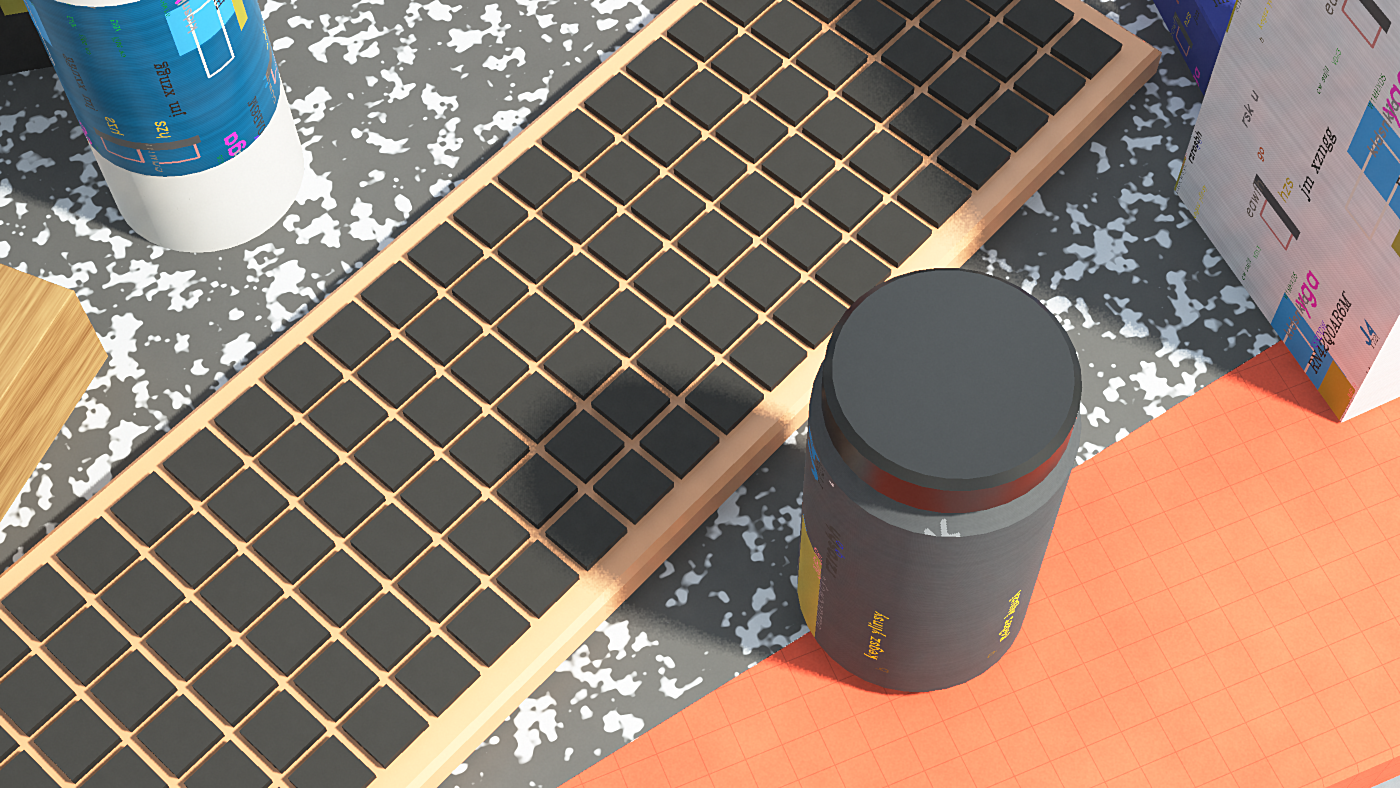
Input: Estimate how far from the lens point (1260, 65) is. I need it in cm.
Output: 55.8 cm
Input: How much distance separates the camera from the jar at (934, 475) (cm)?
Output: 44.9 cm
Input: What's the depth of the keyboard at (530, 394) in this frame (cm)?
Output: 58.2 cm
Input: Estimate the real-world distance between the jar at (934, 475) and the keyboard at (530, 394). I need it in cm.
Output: 16.7 cm
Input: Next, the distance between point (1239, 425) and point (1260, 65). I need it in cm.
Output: 10.6 cm
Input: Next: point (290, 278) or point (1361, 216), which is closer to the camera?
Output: Point (1361, 216)
